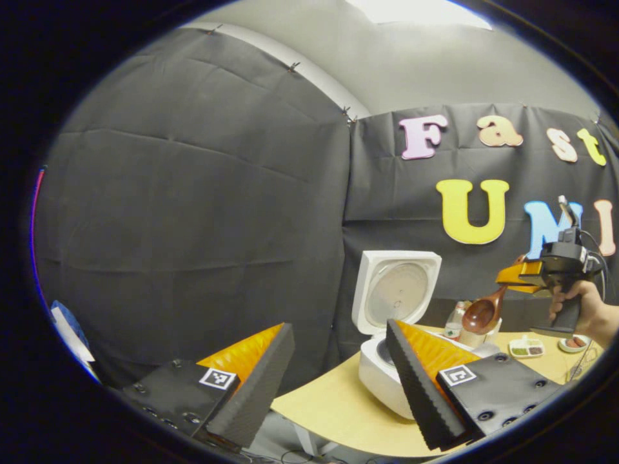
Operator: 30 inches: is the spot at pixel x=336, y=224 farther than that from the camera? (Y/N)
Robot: Y
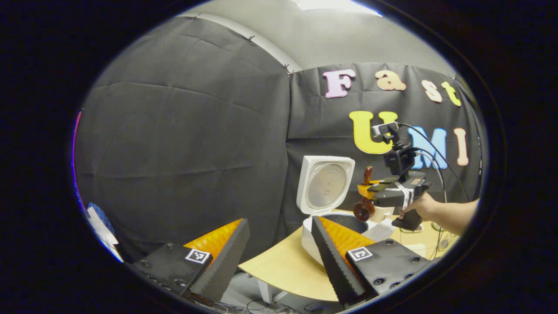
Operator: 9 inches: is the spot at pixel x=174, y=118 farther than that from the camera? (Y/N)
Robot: Y
